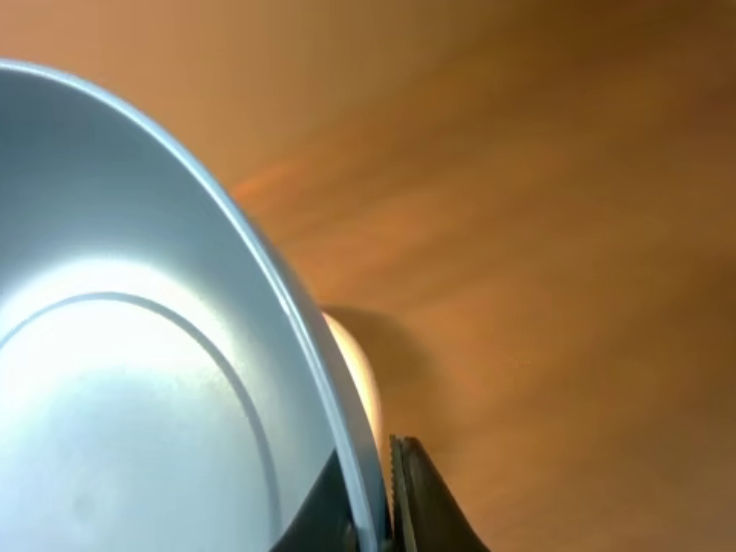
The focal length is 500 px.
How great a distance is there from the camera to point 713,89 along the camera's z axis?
377 millimetres

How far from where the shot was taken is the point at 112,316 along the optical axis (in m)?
0.141

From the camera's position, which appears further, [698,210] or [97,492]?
[698,210]

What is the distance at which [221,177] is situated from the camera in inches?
20.30

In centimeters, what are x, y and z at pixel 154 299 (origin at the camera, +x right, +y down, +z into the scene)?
(-5.8, 0.6, 13.8)

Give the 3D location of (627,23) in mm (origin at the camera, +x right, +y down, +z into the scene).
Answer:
(242, -235, 448)

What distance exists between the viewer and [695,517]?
0.808ft

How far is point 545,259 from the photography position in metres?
0.352

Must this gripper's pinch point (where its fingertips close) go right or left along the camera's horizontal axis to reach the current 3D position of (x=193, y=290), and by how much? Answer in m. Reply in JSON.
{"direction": "left", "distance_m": 0.050}

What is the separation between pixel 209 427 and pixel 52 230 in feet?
0.240

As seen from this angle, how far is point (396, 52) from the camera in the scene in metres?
0.489

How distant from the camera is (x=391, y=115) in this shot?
0.493m

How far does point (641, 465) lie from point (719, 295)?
0.119 metres

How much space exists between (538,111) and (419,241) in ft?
0.532

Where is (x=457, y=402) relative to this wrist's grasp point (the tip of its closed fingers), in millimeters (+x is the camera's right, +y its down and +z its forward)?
(54, 48, 227)

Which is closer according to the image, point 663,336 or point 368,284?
point 663,336

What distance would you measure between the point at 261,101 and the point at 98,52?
136 millimetres

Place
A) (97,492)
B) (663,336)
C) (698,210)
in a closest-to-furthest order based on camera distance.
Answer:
(97,492)
(663,336)
(698,210)

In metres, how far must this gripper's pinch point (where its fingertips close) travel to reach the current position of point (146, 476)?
0.073

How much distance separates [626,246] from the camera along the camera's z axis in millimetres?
336

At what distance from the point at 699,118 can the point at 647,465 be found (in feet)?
0.876

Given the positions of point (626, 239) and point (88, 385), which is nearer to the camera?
point (88, 385)

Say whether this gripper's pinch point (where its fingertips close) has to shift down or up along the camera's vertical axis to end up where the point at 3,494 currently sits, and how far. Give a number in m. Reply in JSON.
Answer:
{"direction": "down", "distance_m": 0.026}

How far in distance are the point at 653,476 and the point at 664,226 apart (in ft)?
0.551

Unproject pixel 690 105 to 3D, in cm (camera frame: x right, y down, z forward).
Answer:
(25.5, -13.5, 37.7)

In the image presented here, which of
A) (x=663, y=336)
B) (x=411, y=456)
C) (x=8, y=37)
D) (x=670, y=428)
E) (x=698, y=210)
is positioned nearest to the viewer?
(x=411, y=456)

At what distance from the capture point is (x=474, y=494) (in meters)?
0.290
